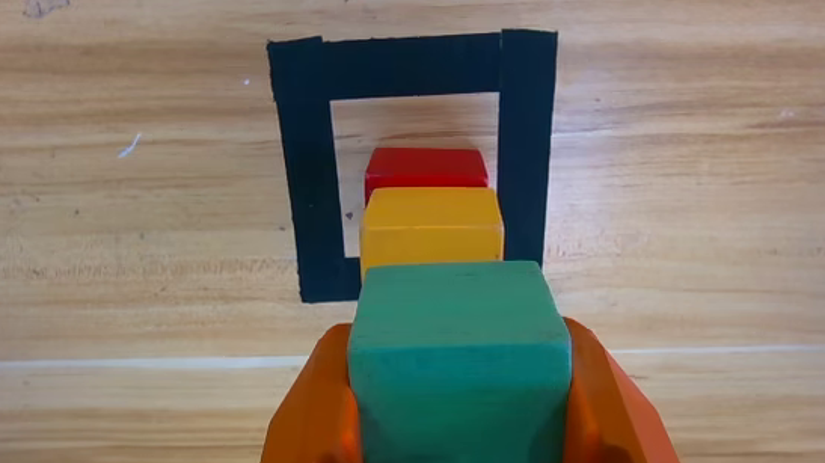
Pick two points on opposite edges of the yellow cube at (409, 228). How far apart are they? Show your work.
Real size ~ 3.9 cm
Edges: (360, 237), (500, 213)
Size in the image = sqrt((500 - 360)**2 + (237 - 213)**2) = 142 px
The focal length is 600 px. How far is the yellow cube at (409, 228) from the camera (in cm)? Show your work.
Distance = focal length * real size / size in the image = 600 * 3.9 / 142 = 16.5 cm
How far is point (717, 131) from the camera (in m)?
0.220
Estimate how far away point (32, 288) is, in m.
0.256
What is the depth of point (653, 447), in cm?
9.6
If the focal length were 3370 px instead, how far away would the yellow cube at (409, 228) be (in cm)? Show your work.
Distance = focal length * real size / size in the image = 3370 * 3.9 / 142 = 92.6 cm
